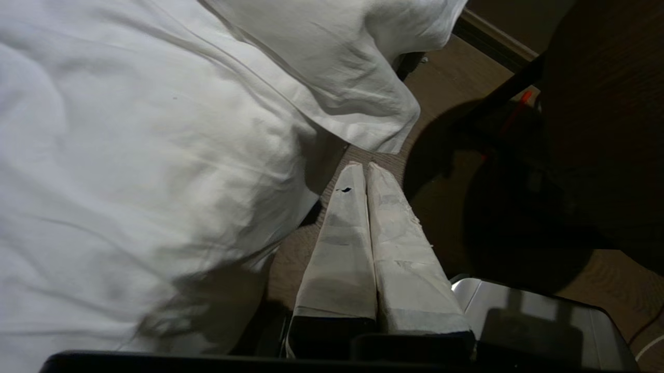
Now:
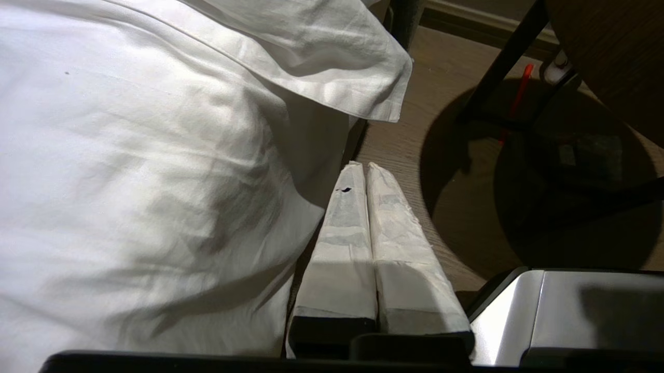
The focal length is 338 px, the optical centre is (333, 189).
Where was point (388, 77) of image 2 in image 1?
[398, 126]
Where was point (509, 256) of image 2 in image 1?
[461, 256]
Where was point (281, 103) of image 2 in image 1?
[313, 133]
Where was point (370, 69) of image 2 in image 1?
[386, 117]
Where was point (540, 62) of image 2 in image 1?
[539, 91]
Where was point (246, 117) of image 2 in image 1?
[289, 145]
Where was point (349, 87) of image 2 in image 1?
[367, 129]
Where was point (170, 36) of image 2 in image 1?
[248, 78]
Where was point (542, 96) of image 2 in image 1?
[530, 123]
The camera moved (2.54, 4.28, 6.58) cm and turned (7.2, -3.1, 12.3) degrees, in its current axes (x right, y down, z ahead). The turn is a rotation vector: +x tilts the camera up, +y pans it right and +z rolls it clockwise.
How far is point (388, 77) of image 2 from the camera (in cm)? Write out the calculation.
Same point in image 1: (398, 126)
Lens distortion: small
Without the rotation = (398, 126) rotated by (-7.2, 3.1, -12.3) degrees = (405, 154)
Parallax in y = 154 − 77 = 77 px
Pixels from centre = 154 − 189 = -35 px
Depth = (focal length × move down − pixels from centre × move ahead) ÷ parallax = (338 × 4.28 − (-35) × 6.58) ÷ 77 = (1446.64 − (-230.3)) ÷ 77 = 1676.94 ÷ 77 = 21.8 cm
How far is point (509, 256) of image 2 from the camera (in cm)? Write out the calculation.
Same point in image 1: (461, 256)
Lens distortion: small
Without the rotation = (461, 256) rotated by (-7.2, 3.1, -12.3) degrees = (503, 270)
Parallax in y = 270 − 256 = 14 px
Pixels from centre = 270 − 189 = 81 px
Depth = (focal length × move down − pixels from centre × move ahead) ÷ parallax = (338 × 4.28 − 81 × 6.58) ÷ 14 = (1446.64 − 532.98) ÷ 14 = 913.66 ÷ 14 = 65.3 cm
